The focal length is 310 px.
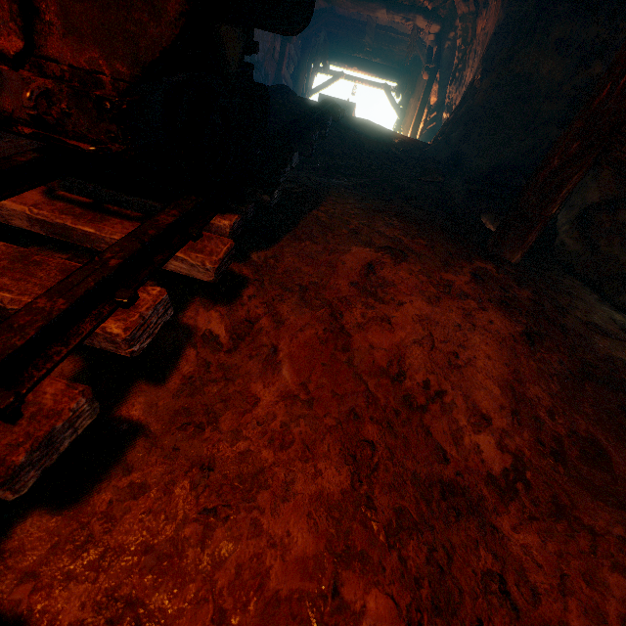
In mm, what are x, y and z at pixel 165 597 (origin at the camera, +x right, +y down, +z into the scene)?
(-339, 655, 722)

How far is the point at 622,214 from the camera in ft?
7.87

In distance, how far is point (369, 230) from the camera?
6.95ft

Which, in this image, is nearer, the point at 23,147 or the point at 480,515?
the point at 480,515

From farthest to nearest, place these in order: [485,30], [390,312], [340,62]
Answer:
1. [340,62]
2. [485,30]
3. [390,312]

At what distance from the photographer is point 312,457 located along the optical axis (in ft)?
3.33

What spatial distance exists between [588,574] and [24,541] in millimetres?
1493

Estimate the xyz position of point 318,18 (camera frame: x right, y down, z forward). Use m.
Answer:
(0.17, -9.35, 9.92)

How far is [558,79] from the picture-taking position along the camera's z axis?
3.46m

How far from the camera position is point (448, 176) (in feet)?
14.2

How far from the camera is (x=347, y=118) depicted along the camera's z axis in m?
5.30

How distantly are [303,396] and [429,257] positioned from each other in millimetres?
1246

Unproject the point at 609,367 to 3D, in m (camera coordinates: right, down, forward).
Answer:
(1.57, 0.29, 1.65)

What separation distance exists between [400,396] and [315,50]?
45.7 ft

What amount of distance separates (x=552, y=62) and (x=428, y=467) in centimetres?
486

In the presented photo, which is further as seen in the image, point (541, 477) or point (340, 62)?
point (340, 62)

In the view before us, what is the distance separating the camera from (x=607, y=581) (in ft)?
2.96

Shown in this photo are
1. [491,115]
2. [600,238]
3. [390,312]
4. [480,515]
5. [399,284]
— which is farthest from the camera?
[491,115]

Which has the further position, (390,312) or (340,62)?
(340,62)

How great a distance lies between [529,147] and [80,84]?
445 centimetres

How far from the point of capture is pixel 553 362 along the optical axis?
5.09 feet

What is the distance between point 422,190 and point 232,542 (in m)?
3.59

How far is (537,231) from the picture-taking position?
85.2 inches
